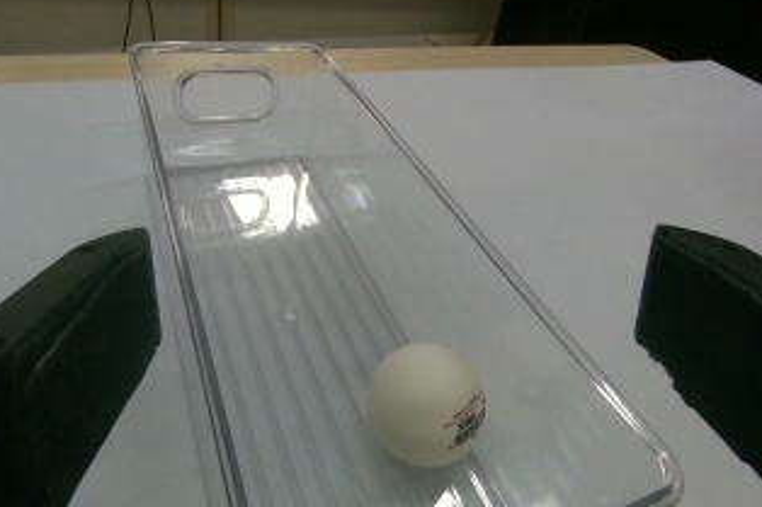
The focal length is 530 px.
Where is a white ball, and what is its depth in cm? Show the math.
Location: (428, 403)
Edge pixels: (398, 458), (451, 351)
Size in pixels = sqrt((451 - 398)^2 + (458 - 351)^2) = 119 px
Actual size ≈ 3.9 cm
Distance from the camera = focal length * actual size / size in pixels = 530 * 3.9 / 119 = 17.4 cm
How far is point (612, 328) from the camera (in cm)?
26.0
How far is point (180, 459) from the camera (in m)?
0.18
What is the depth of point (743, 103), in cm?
53.4
